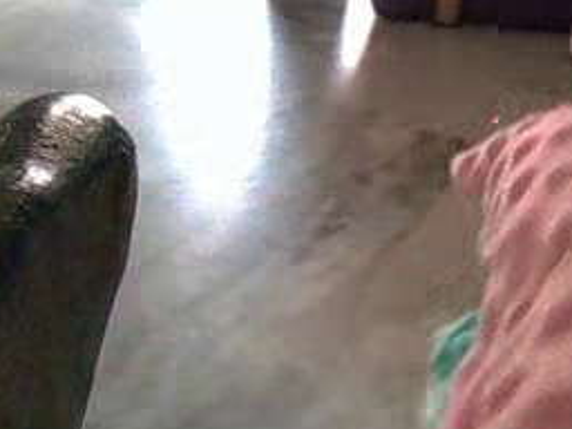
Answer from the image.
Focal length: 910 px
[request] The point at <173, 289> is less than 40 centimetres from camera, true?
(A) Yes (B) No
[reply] (B) No
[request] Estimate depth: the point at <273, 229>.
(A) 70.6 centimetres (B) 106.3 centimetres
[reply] (B) 106.3 centimetres
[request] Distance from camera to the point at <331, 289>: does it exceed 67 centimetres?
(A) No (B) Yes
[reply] (B) Yes
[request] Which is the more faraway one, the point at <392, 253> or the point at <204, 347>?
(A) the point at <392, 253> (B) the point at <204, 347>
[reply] (A) the point at <392, 253>
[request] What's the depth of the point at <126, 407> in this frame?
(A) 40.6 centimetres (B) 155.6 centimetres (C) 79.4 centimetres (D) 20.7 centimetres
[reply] (C) 79.4 centimetres
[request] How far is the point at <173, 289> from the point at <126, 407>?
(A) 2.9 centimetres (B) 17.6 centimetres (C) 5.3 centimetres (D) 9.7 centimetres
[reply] (B) 17.6 centimetres
